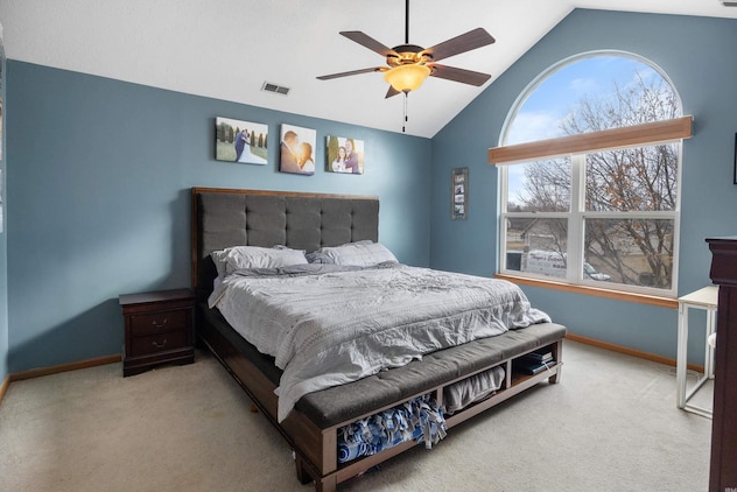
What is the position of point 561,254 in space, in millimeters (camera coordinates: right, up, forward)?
(2098, -95, 4068)

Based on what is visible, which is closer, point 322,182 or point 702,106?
point 702,106

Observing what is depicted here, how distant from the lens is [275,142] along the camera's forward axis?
13.1 ft

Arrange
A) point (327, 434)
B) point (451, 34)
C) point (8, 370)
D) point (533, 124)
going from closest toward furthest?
point (327, 434) < point (8, 370) < point (451, 34) < point (533, 124)

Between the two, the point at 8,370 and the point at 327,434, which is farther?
the point at 8,370

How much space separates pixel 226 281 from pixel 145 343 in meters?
0.78

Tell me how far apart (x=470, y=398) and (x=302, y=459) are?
99 centimetres

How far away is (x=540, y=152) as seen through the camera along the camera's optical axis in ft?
12.9

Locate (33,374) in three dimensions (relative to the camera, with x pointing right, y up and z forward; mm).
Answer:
(-2571, -988, 2898)

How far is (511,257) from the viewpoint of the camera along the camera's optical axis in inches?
178

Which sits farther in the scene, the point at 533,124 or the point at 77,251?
the point at 533,124

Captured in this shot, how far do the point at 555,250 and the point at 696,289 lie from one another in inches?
50.6

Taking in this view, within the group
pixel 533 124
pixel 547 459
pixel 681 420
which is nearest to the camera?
pixel 547 459

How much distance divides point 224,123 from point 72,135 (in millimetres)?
1189

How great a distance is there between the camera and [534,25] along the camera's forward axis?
376 centimetres

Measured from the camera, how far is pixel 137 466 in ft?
6.09

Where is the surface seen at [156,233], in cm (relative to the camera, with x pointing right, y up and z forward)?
(-191, 11, 340)

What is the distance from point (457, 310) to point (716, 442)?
1671mm

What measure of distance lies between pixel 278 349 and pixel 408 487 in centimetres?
92

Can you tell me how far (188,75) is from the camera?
10.8 ft

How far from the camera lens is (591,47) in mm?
3596

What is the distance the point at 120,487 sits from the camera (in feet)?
5.61

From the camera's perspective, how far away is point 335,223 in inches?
171
